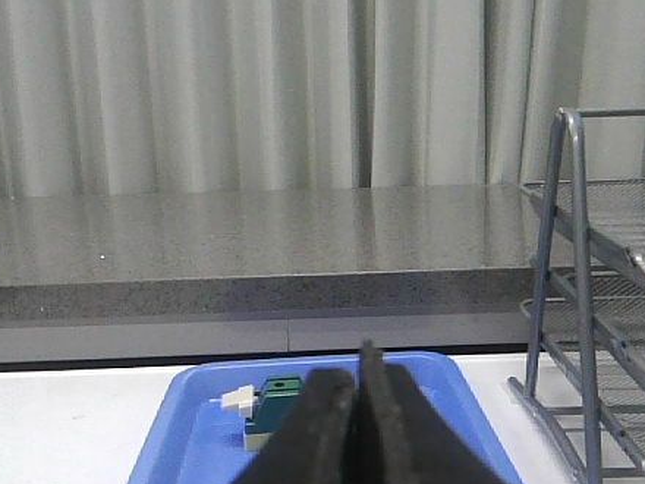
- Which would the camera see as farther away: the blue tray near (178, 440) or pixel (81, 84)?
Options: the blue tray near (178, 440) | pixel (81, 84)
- pixel (81, 84)
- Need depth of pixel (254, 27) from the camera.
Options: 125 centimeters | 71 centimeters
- 125 centimeters
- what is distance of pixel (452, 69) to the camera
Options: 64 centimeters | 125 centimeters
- 125 centimeters
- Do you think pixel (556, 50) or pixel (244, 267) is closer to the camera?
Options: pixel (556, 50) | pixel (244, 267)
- pixel (244, 267)
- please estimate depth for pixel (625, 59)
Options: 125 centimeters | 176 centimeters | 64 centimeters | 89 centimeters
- 125 centimeters
